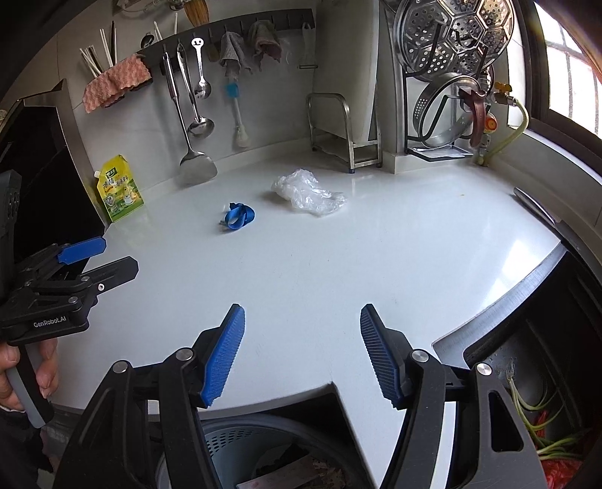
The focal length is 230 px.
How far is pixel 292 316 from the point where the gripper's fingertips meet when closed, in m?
0.10

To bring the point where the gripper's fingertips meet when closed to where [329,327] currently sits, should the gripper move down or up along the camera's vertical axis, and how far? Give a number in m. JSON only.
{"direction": "down", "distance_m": 0.031}

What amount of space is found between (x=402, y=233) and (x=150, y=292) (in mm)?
369

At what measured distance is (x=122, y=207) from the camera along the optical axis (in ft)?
1.71

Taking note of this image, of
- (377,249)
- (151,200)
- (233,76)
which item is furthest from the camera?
(151,200)

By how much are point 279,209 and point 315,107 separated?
32.8cm

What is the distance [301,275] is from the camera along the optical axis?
0.880ft

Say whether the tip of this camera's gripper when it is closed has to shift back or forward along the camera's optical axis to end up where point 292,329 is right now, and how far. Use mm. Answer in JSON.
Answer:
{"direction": "forward", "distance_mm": 88}

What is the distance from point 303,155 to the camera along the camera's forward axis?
23.34 inches

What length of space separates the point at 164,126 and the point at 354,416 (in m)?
0.71

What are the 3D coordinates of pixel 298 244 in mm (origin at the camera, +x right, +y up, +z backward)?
(-5, 17, -311)

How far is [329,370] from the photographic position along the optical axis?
0.18m

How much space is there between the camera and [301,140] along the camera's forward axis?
0.60 m

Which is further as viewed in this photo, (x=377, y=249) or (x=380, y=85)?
(x=380, y=85)

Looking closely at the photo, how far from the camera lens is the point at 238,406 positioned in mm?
165

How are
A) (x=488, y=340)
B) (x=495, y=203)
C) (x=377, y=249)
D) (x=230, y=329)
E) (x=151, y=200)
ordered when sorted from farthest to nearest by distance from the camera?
(x=151, y=200)
(x=495, y=203)
(x=377, y=249)
(x=488, y=340)
(x=230, y=329)

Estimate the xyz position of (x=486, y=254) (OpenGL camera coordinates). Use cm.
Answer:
(25.1, 0.3, -24.2)

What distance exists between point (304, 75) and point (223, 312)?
0.60 m

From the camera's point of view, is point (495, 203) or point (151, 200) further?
point (151, 200)

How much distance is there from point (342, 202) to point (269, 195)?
0.483 feet

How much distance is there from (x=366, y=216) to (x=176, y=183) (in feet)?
1.75

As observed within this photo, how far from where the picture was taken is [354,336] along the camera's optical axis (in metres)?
0.20

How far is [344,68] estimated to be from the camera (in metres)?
0.34

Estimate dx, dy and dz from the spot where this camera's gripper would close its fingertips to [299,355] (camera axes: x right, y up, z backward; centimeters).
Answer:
(-0.4, -5.2, -6.7)

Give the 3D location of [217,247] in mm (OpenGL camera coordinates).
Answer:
(-129, 15, -336)

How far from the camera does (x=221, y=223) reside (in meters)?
0.38

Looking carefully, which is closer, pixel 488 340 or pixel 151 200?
pixel 488 340
